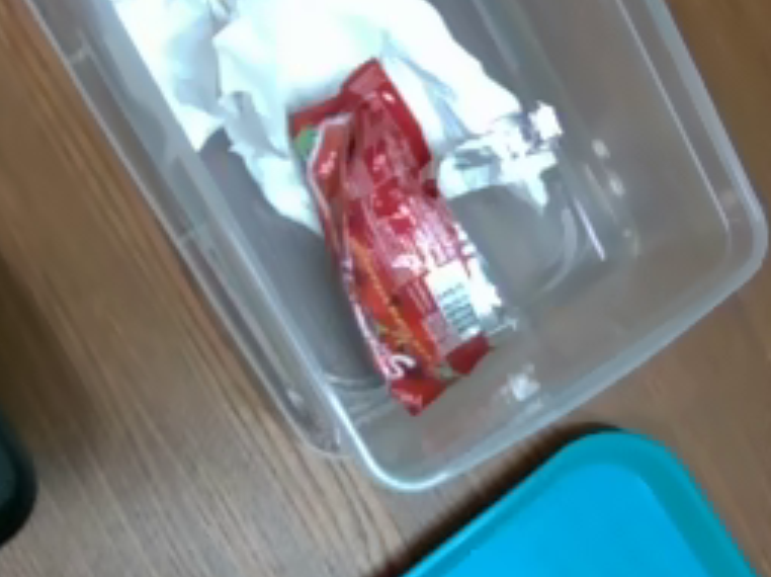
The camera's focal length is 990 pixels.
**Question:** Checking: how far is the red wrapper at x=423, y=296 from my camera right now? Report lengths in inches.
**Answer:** 15.6 inches

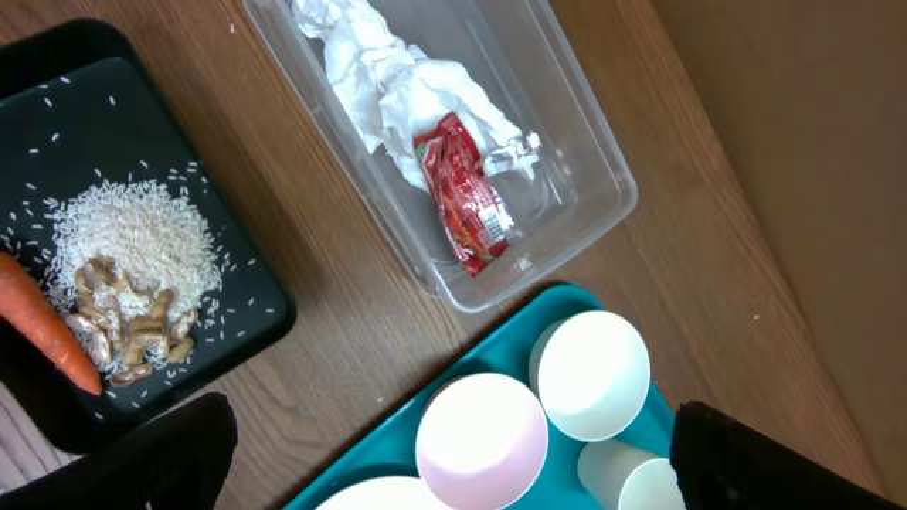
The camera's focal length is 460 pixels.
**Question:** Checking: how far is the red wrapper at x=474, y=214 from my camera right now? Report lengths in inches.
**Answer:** 16.1 inches

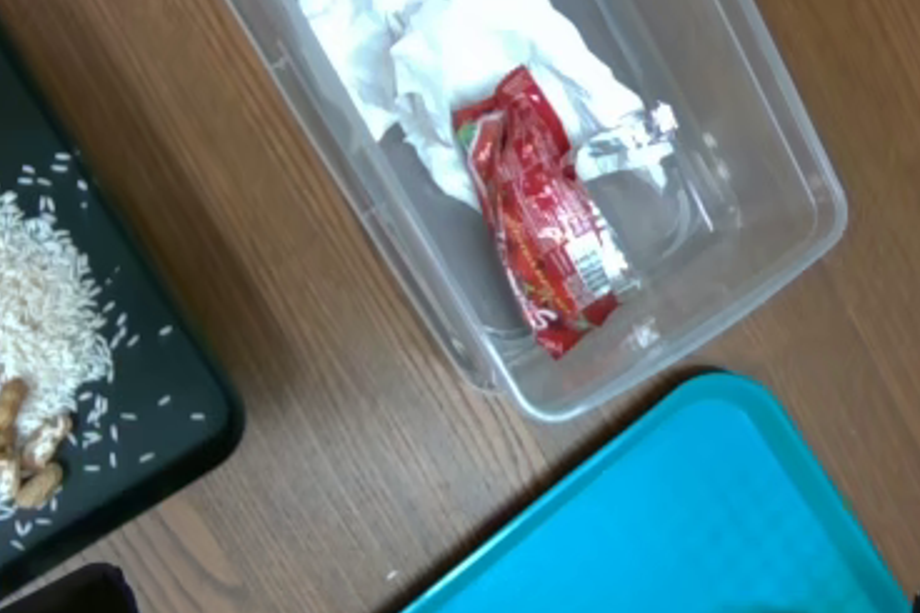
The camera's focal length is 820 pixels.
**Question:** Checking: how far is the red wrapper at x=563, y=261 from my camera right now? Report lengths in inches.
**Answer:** 15.6 inches

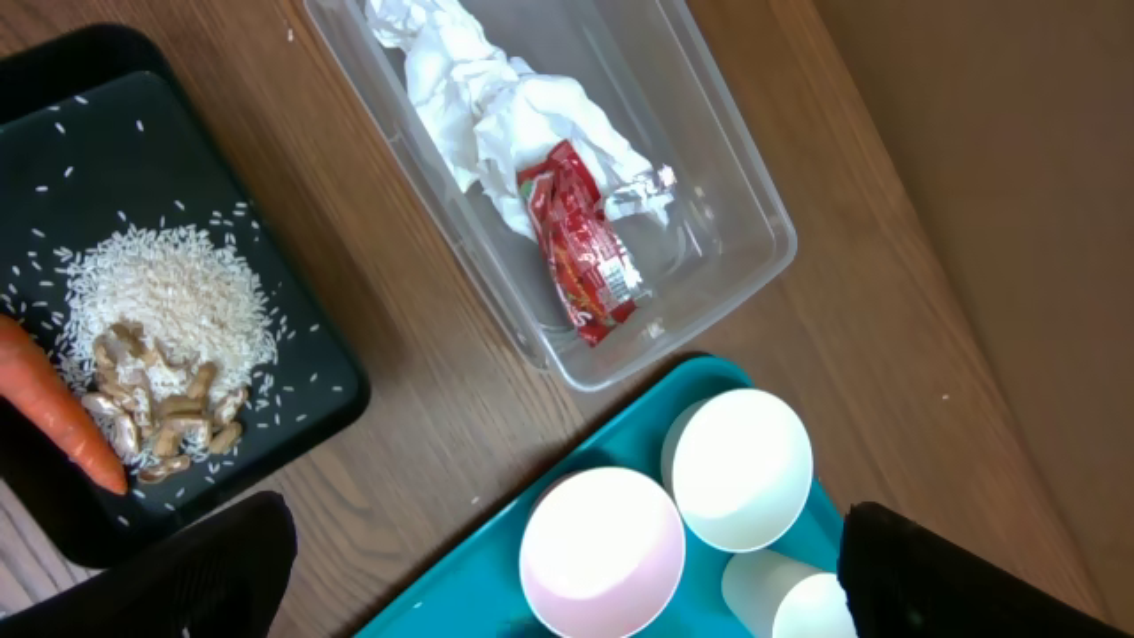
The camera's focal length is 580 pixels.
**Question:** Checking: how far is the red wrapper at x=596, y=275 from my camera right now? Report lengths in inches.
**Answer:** 16.2 inches

